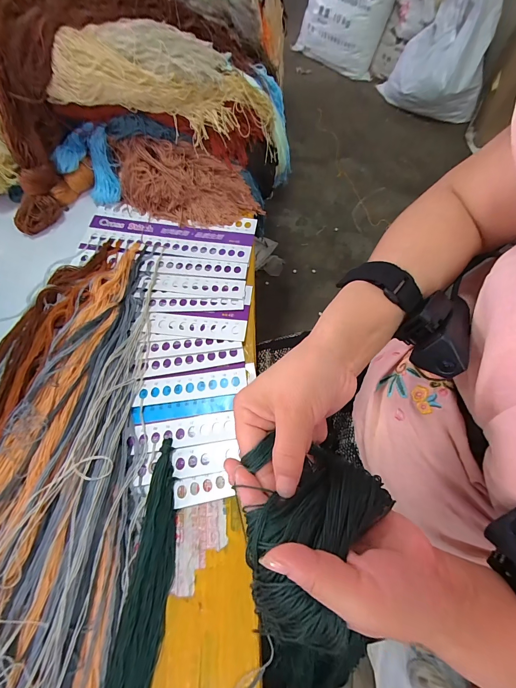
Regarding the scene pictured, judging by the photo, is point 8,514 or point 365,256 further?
point 365,256

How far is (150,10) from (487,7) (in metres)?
1.566

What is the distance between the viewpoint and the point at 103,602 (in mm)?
273

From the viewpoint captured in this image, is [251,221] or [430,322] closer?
[430,322]

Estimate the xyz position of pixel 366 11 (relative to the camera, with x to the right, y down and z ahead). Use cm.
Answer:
(40.1, -122.3, 111.1)

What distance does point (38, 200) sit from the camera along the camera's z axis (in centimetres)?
41.3

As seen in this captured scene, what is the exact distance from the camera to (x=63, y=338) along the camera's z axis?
351 mm

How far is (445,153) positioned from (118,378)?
154.2cm

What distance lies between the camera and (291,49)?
4.220ft

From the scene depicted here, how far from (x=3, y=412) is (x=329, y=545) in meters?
0.354

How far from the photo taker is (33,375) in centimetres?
34.1

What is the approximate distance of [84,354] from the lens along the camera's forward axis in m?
0.344

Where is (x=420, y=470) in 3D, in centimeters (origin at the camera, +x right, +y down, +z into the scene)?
(14.9, 11.6, 27.6)

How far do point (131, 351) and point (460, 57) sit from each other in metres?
1.772

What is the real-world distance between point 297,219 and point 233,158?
77.9cm

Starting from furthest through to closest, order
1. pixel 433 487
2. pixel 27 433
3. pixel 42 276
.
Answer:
pixel 42 276 → pixel 27 433 → pixel 433 487

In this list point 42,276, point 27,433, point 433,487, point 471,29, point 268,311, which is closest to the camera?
point 433,487

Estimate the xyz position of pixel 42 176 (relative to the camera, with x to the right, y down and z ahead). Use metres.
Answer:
(-0.288, -0.224, 0.403)

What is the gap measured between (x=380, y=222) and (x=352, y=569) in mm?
1217

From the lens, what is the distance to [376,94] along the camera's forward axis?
49.29 inches

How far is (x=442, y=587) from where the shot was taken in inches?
6.37

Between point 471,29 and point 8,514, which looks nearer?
point 8,514

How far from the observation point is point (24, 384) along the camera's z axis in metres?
0.332
